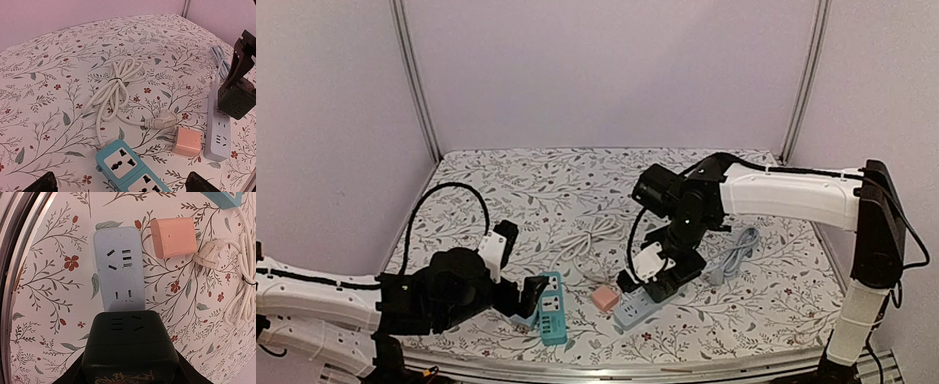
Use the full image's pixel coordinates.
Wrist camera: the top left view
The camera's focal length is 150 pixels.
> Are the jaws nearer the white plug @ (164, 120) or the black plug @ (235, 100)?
the white plug
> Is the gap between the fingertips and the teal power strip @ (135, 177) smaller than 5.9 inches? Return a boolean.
true
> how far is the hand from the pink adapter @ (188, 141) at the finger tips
roughly 6.5 inches
